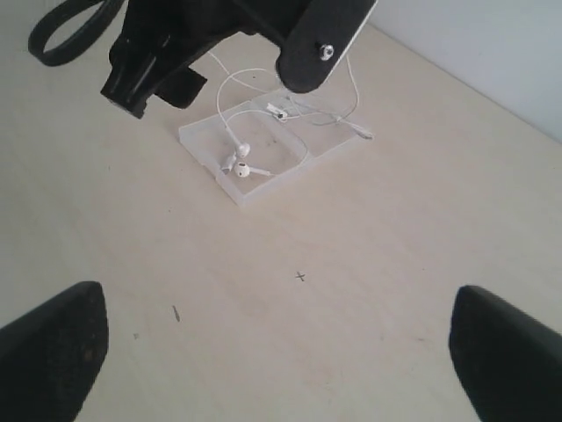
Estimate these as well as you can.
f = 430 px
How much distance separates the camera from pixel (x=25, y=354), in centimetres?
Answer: I'd estimate 8.4 cm.
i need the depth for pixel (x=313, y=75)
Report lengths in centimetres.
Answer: 16.5 cm from the camera.
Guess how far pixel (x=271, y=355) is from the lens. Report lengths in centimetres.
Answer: The depth is 34.0 cm.
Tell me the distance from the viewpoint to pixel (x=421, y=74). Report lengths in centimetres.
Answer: It's roughly 63.3 cm from the lens.
